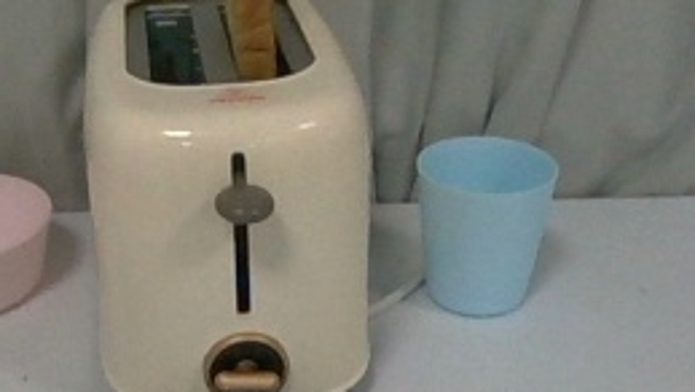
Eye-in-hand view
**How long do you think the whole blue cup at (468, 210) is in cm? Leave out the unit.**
10.2

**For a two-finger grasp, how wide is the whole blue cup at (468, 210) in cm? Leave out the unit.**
6.5

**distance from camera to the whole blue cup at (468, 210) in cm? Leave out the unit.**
56.5

